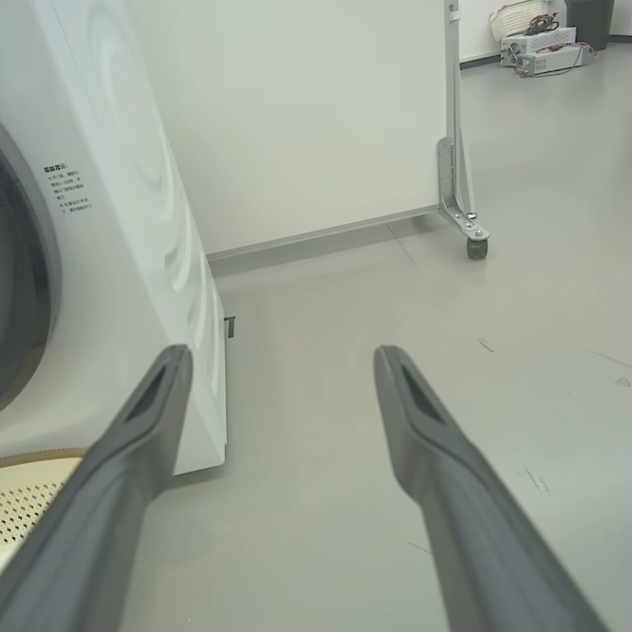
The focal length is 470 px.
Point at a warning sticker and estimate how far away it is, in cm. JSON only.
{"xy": [64, 180], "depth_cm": 42.9}
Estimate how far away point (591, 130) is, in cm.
160.5
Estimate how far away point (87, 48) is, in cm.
45.9
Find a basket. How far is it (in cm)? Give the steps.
Position in the image: (511, 19)
Edges: (491, 29), (545, 4)
Span in pixels = √((545 − 491)² + (29 − 4)²) = 60 px
Real span ≈ 30.9 cm
Depth = focal length × real span / span in pixels = 470 × 30.9 / 60 = 242.1 cm
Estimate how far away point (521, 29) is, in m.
2.63
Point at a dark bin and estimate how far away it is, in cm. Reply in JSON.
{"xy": [587, 7], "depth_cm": 236.3}
